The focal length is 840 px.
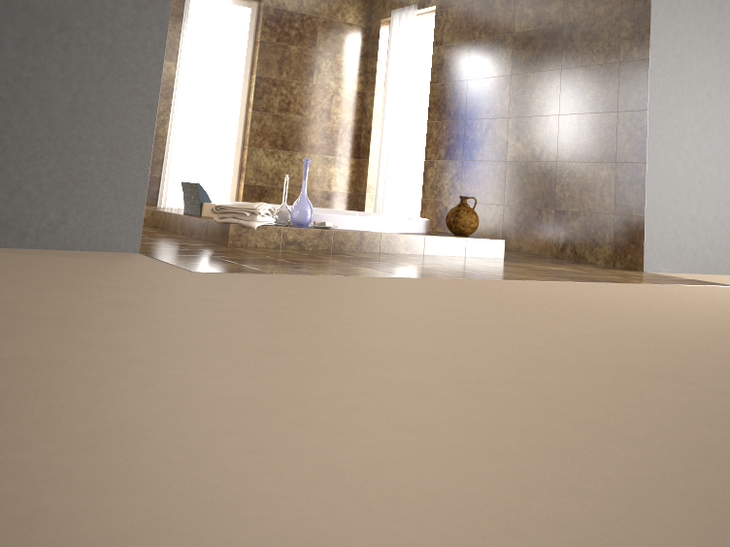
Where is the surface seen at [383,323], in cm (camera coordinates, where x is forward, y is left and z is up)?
(243, -5, -13)

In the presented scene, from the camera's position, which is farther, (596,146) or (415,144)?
(415,144)

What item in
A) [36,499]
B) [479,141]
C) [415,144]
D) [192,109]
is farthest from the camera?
[415,144]

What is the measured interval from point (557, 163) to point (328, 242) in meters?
2.15

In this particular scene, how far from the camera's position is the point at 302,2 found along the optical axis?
829cm

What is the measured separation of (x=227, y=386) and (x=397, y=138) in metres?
6.80

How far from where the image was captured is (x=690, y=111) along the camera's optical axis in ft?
19.0

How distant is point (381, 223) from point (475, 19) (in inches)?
106

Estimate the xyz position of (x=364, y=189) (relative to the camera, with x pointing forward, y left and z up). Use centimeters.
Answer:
(875, 1, 85)

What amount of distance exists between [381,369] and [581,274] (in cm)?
333

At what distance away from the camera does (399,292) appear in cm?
323

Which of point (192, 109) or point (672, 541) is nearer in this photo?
point (672, 541)

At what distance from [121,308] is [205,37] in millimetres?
6030

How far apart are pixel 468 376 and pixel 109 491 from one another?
922 millimetres

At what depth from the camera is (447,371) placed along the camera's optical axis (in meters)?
1.83

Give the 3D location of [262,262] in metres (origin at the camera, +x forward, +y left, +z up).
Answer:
(3.99, 0.47, 0.06)

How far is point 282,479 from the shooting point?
3.62 feet

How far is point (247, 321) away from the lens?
7.42 ft

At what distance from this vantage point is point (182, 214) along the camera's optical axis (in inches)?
216

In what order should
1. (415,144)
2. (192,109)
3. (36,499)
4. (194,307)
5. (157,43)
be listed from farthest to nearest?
(415,144)
(192,109)
(157,43)
(194,307)
(36,499)

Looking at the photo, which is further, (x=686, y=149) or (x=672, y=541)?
(x=686, y=149)

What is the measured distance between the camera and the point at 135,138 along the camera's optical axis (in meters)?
3.85

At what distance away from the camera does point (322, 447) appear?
1.24 meters
